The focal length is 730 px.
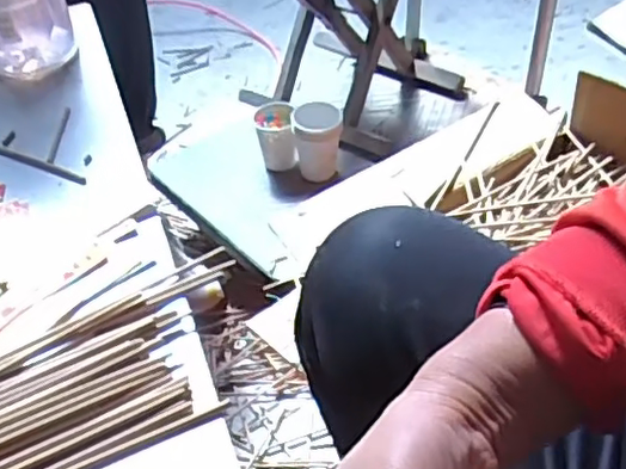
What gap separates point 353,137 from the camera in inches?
44.40

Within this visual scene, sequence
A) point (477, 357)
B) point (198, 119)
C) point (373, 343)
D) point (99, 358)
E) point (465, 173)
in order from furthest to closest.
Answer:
point (198, 119)
point (465, 173)
point (373, 343)
point (99, 358)
point (477, 357)

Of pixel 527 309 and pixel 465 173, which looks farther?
pixel 465 173

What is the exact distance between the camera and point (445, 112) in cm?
120.5

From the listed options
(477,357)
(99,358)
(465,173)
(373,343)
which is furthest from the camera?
(465,173)

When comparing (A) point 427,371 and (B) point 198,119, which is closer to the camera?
(A) point 427,371

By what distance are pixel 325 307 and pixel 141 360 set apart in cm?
13.9

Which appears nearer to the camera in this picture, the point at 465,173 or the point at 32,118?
the point at 32,118

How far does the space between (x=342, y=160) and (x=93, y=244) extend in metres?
0.64

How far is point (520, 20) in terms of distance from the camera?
5.432 ft

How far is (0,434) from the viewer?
1.337ft

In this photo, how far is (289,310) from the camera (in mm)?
773

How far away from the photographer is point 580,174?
2.943 feet

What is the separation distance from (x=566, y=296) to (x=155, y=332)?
9.94 inches

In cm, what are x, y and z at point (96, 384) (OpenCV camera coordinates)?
(-13.2, 9.2, 43.1)

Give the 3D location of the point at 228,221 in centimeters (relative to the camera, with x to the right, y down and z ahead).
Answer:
(-14.1, -1.9, 121.4)

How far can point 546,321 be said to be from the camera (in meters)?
0.32

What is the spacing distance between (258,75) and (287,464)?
36.90 inches

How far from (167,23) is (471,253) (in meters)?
1.37

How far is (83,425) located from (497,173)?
64.7 cm

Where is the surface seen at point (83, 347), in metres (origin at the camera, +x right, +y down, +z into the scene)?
(-0.146, 0.072, 0.450)

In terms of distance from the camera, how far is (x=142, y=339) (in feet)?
1.48

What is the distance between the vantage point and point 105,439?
1.333ft
